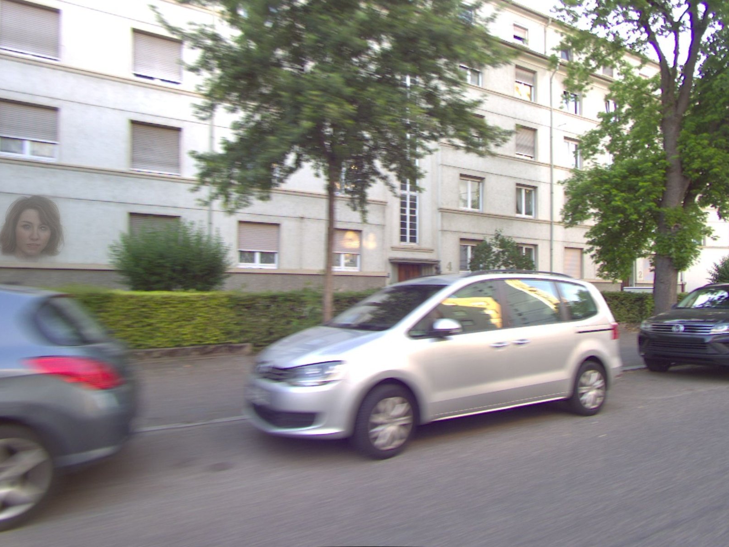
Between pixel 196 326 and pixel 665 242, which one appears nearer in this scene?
pixel 196 326

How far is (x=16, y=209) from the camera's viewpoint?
45.5 feet

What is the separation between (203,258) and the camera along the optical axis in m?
11.7

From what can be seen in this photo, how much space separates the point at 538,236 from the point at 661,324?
1677 cm

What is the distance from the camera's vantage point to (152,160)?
15632 mm

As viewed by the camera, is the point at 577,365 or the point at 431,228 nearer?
the point at 577,365

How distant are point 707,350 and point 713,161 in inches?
356

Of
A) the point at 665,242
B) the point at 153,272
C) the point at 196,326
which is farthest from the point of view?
the point at 665,242

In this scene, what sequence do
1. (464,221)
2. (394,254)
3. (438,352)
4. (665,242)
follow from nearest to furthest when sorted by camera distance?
(438,352) → (665,242) → (394,254) → (464,221)

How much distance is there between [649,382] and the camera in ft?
24.3

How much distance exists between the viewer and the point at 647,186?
14517mm

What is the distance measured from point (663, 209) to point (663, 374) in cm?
878

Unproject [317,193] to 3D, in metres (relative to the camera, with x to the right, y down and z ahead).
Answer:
(-1.89, -3.11, 18.09)

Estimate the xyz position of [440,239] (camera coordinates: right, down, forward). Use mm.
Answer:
(3567, -1555, 20972)

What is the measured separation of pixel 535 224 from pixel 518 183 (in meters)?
2.30

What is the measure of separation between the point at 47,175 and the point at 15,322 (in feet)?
45.2

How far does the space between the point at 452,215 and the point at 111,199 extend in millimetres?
14028

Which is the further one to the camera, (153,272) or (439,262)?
(439,262)

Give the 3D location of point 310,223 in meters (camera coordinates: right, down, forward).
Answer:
(-2.17, -1.94, 18.01)

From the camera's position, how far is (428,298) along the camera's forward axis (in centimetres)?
446

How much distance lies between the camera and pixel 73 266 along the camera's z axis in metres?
14.3

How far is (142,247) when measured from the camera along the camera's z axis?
11.3 meters

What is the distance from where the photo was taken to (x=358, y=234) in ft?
62.9
